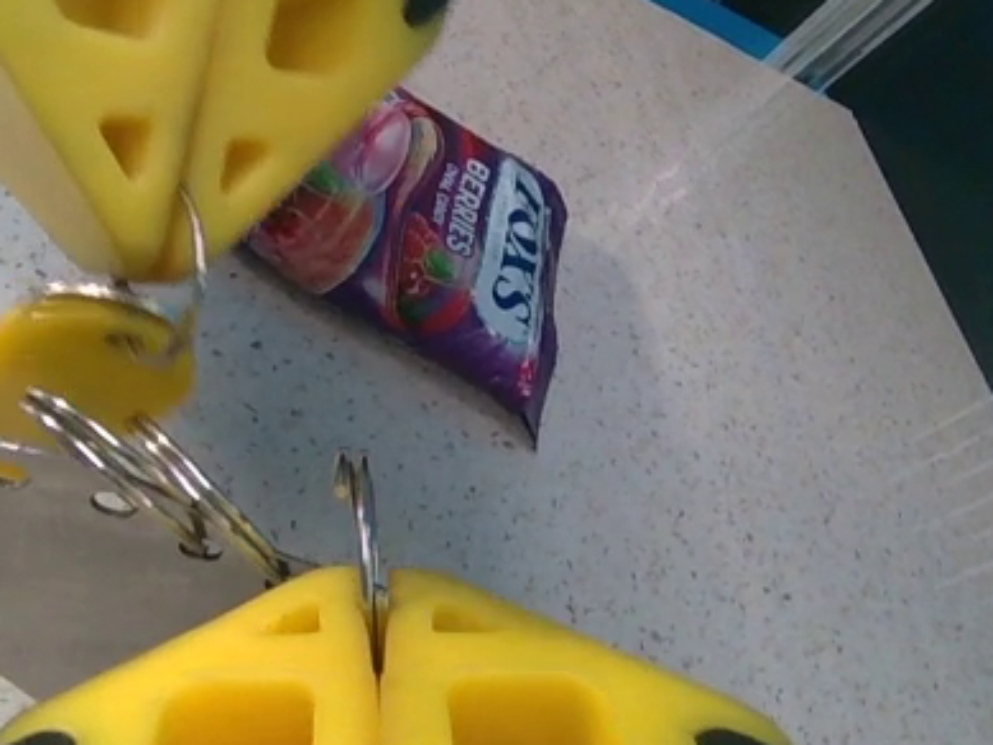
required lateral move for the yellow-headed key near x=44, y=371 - Left
